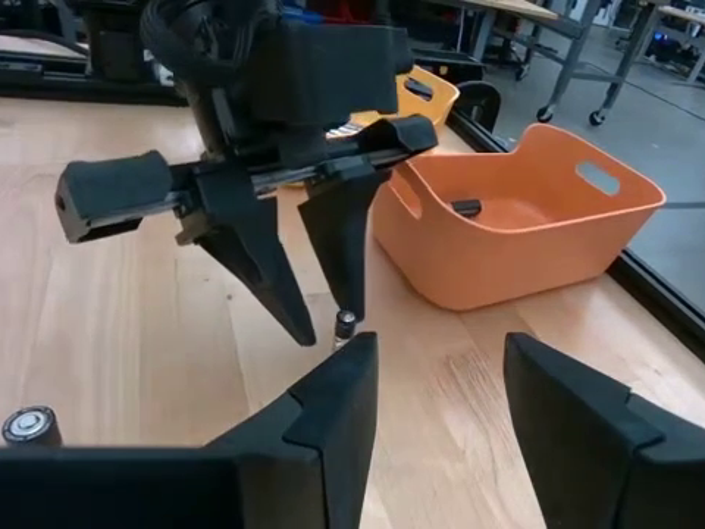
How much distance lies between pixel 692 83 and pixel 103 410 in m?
6.306

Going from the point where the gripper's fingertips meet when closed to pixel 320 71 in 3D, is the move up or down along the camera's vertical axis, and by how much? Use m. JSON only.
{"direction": "up", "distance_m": 0.086}

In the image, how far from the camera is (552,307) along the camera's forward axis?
1.089 ft

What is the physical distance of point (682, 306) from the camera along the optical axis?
32.3 cm

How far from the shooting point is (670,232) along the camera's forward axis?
237.3 cm

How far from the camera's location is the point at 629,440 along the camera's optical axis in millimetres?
58

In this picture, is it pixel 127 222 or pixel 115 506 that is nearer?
pixel 115 506

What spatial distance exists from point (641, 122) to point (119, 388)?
4666 mm

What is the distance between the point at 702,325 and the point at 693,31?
6003 mm

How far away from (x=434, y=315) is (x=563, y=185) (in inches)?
7.48

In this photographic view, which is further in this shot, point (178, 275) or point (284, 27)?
point (178, 275)

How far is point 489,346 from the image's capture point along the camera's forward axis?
29.3 cm

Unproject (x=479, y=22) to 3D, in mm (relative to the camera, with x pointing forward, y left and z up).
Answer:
(2950, -806, 1525)

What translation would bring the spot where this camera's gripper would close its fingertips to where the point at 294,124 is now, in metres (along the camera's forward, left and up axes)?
(0.068, 0.042, 0.070)

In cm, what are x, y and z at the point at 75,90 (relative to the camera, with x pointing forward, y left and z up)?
(47.6, 25.8, 16.4)

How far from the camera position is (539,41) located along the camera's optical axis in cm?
354.5

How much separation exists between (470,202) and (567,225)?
140mm

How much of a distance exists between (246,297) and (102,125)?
0.865 ft

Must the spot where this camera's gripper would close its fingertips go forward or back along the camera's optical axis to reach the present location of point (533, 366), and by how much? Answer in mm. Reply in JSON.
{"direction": "back", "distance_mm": 22}

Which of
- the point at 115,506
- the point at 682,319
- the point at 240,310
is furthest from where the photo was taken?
the point at 682,319

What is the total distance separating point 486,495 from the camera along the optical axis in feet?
0.706

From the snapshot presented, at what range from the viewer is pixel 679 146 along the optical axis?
3555mm

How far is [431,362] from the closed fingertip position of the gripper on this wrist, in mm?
175

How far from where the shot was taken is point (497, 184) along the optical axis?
1.361 ft

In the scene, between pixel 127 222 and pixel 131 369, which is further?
pixel 131 369

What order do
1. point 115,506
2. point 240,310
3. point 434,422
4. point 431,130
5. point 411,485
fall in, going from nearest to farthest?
1. point 115,506
2. point 411,485
3. point 434,422
4. point 431,130
5. point 240,310

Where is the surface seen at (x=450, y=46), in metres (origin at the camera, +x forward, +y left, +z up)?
(3.002, -0.628, 1.391)
